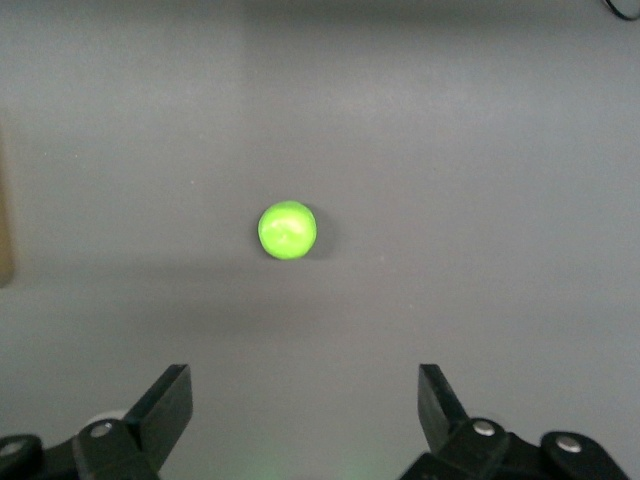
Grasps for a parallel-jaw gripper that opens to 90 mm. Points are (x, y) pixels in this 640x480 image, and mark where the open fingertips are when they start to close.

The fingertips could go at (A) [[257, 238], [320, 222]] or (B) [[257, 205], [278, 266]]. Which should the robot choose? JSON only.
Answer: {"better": "A", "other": "slips"}

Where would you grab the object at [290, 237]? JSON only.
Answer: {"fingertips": [[257, 214], [318, 244]]}

